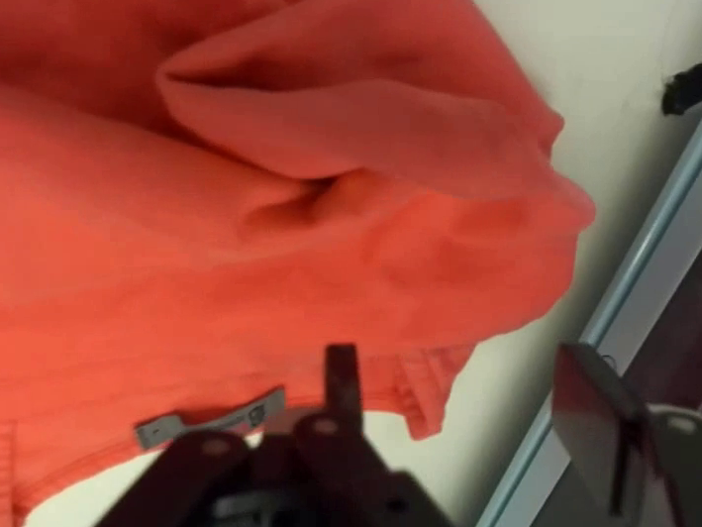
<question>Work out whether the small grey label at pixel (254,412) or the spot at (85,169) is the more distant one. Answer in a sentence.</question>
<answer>Between the small grey label at pixel (254,412) and the spot at (85,169), the greater distance from the camera belongs to the small grey label at pixel (254,412).</answer>
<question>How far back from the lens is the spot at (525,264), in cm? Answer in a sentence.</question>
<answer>From the viewpoint of this photo, the spot at (525,264) is 27.3 centimetres away.</answer>
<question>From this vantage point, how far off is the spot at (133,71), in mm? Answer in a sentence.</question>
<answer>The spot at (133,71) is at a depth of 214 millimetres.</answer>
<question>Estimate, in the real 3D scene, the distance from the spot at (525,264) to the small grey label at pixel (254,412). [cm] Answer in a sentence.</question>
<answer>The actual distance between the spot at (525,264) and the small grey label at pixel (254,412) is close to 12.9 centimetres.</answer>
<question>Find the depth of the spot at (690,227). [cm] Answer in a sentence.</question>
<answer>Relative to the camera, the spot at (690,227) sits at a depth of 27.8 centimetres.</answer>
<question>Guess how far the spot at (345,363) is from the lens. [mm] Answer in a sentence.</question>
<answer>The estimated depth of the spot at (345,363) from the camera is 151 millimetres.</answer>
